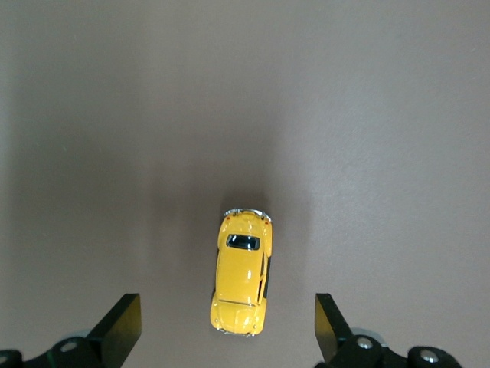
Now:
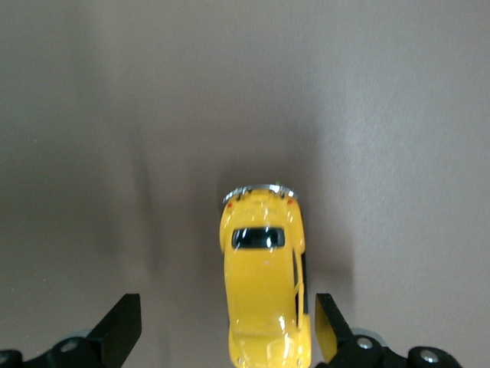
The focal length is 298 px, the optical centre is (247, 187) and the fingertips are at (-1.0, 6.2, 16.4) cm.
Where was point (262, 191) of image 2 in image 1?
[250, 212]
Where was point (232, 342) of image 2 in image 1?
[214, 307]
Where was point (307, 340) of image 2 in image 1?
[262, 313]
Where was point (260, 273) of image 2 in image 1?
[240, 265]
